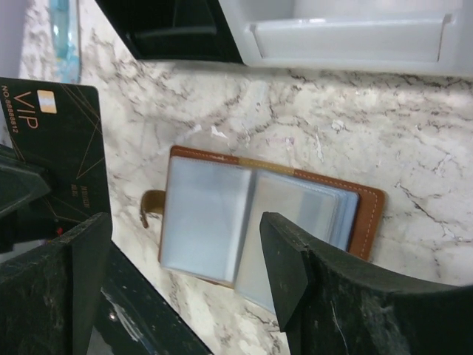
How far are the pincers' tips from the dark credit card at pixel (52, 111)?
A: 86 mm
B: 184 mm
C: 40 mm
A
